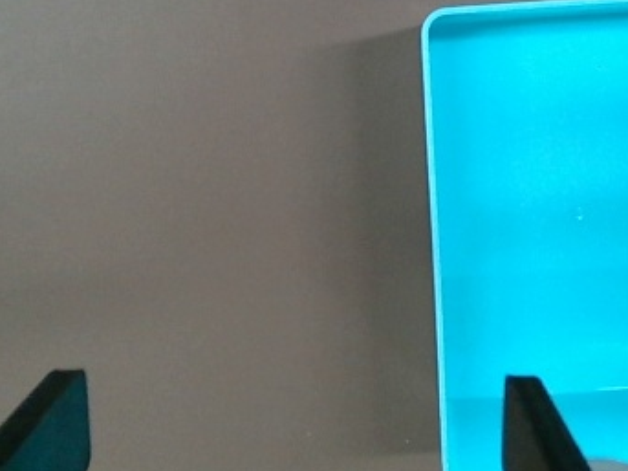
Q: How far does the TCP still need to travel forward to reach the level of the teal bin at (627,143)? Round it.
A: 0.36 m
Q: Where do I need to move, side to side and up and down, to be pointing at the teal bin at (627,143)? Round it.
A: 0.22 m right, 0.01 m up
